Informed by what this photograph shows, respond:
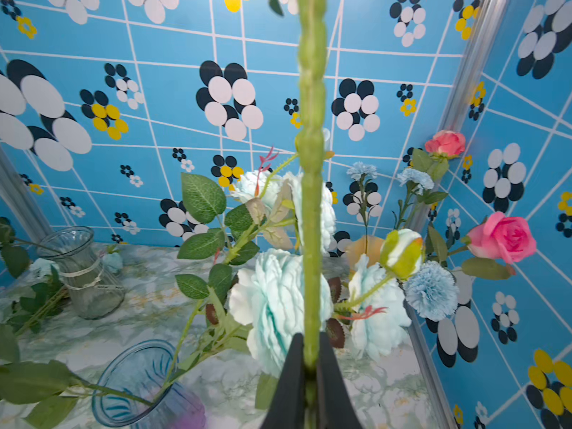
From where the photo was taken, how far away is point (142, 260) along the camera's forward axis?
82.1cm

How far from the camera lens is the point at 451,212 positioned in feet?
1.92

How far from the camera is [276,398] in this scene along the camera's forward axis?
0.221ft

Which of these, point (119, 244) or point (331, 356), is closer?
point (331, 356)

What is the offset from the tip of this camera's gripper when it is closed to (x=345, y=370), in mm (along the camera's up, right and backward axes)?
(-295, 134, -466)

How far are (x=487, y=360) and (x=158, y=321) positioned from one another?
29.58 inches

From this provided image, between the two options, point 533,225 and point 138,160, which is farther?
point 138,160

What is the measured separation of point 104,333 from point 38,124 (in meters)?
0.53

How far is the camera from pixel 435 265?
0.33 metres

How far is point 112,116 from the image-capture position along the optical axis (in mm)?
640

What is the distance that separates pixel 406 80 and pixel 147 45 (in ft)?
1.96

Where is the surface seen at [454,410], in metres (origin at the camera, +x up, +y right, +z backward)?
(-0.418, 0.383, -0.526)

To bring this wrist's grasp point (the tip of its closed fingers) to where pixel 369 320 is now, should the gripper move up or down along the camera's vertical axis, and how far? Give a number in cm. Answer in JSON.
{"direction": "down", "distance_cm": 2.2}

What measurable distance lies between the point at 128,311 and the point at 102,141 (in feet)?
1.43

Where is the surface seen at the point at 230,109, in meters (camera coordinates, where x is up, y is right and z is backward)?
(0.248, -0.135, -0.607)

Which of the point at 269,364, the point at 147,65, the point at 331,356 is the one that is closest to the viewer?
the point at 331,356

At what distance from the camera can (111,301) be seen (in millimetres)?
668

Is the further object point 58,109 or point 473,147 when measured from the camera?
point 58,109

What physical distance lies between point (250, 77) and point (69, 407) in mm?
604

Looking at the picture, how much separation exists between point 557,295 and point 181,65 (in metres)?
0.81

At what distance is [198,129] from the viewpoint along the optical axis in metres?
0.64

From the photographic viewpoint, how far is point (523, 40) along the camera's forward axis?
15.60 inches

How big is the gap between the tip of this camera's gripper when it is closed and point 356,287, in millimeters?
89

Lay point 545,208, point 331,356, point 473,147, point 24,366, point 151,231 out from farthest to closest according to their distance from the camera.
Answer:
point 151,231 > point 473,147 > point 545,208 > point 24,366 > point 331,356

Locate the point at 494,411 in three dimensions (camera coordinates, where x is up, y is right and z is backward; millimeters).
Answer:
(-340, 386, -422)

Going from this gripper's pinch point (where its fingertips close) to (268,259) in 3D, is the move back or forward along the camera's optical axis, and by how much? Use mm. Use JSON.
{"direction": "forward", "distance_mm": 73}

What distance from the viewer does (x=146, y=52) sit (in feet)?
1.83
